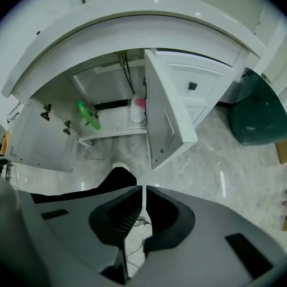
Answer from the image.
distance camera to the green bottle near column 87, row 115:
17.5 inches
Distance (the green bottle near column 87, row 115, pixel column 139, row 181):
23.6 inches
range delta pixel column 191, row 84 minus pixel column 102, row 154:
-19.7 inches
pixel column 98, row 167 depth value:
27.7 inches
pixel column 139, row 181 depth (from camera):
25.3 inches
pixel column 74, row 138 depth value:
20.7 inches
